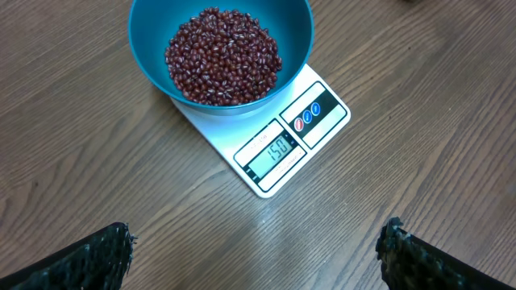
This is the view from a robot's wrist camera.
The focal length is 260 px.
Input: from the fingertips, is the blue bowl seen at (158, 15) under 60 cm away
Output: yes
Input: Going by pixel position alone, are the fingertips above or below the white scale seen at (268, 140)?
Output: The fingertips appear below the white scale seen at (268, 140) in the 2D image.
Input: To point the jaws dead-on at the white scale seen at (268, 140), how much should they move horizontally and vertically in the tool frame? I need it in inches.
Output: Shift 0.4 in right and 2.1 in down.
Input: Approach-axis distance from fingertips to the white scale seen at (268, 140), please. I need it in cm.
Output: Close to 19.8 cm.
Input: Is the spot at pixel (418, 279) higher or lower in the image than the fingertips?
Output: In the image, the spot at pixel (418, 279) appears lower than the fingertips.
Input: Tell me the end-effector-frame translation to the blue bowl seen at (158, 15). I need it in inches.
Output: Move the gripper 4.0 in left, 3.0 in up and 8.9 in forward.
